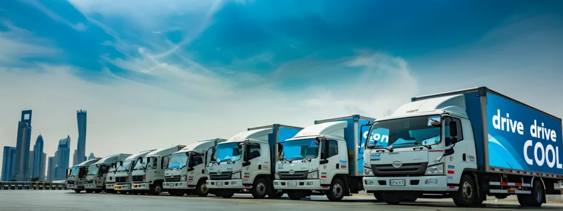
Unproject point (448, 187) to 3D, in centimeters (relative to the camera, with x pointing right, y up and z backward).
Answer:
(397, -196, -1178)

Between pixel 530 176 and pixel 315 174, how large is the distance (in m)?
6.52

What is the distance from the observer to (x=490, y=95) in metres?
13.1

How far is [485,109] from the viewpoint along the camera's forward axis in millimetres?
12835

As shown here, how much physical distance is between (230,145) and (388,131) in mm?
8111

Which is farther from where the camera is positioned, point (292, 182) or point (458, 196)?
point (292, 182)

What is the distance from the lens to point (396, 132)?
1274 cm

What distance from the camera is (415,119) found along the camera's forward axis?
1259 cm

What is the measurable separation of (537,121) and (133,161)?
2027 centimetres

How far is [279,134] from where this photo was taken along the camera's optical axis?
65.7ft

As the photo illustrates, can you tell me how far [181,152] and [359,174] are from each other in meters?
9.51

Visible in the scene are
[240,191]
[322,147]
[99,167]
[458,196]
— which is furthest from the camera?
[99,167]

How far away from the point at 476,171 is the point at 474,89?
7.08 feet

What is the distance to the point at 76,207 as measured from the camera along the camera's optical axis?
1034 cm

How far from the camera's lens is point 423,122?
12408 mm

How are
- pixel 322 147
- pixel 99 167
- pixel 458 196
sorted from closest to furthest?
pixel 458 196, pixel 322 147, pixel 99 167

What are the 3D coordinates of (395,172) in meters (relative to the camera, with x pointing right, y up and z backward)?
(2.83, -1.68, -12.37)

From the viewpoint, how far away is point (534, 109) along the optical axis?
1577 cm

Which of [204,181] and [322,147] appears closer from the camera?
[322,147]

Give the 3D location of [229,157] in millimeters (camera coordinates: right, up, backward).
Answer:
(-2019, -2041, -19321)

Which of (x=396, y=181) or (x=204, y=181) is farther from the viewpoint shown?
(x=204, y=181)

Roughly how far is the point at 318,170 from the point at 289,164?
3.89 feet

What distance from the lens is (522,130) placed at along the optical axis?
48.2 feet
